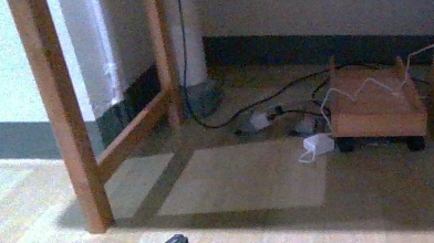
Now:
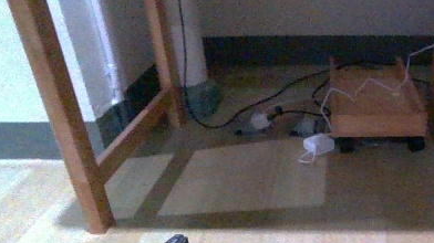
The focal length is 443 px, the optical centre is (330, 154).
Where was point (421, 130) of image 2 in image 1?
[421, 130]
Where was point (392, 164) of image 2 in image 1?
[392, 163]
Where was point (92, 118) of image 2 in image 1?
[92, 118]
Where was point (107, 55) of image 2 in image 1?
[107, 55]
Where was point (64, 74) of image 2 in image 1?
[64, 74]
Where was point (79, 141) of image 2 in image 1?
[79, 141]
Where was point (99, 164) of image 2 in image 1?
[99, 163]
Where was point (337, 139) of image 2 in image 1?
[336, 139]
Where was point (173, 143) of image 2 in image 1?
[172, 142]
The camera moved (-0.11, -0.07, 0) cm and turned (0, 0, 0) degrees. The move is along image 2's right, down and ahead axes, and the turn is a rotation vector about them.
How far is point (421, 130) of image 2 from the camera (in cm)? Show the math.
In image 1: (421, 130)
Lens distortion: small
With the camera's turn undone = (421, 130) rotated by (0, 0, 0) degrees = (421, 130)
Shift in x = 421 − 421 = 0 px, too small to triangulate
Depth by eye ≈ 119.2 cm
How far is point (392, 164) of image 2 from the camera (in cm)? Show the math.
In image 1: (392, 163)
Lens distortion: small
With the camera's turn undone = (392, 163) rotated by (0, 0, 0) degrees = (392, 163)
Shift in y = 163 − 164 = -1 px, too small to triangulate
Depth by eye ≈ 115.2 cm
